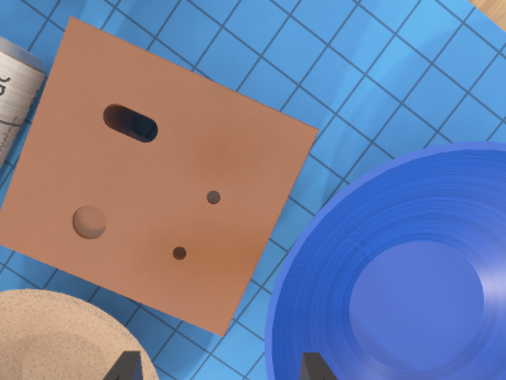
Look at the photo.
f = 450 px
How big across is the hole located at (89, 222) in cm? 1.5
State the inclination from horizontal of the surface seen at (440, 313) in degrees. 0
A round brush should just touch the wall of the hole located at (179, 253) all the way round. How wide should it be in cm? 0.6
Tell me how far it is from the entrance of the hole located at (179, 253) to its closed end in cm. 0.6
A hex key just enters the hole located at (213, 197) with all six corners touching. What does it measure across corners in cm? 0.6
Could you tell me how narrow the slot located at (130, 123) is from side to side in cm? 1.1
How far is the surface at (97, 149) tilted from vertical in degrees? 90
